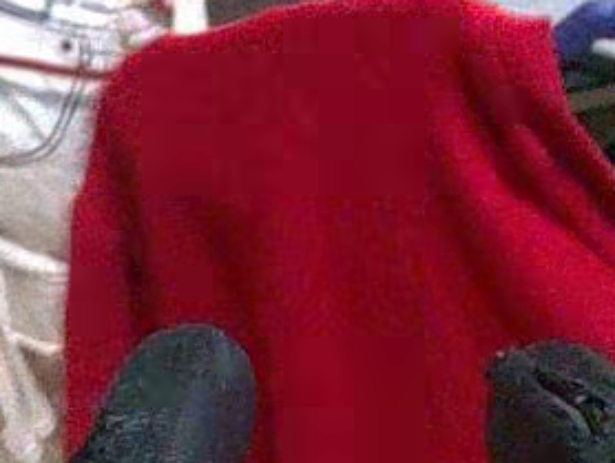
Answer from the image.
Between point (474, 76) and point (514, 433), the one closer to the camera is point (514, 433).
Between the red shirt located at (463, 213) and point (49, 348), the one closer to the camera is the red shirt located at (463, 213).
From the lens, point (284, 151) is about eight inches away.
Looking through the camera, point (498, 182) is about eight inches away.
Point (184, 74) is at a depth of eight inches.
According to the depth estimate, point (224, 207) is eight inches from the camera.
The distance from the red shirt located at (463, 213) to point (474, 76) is one inch.
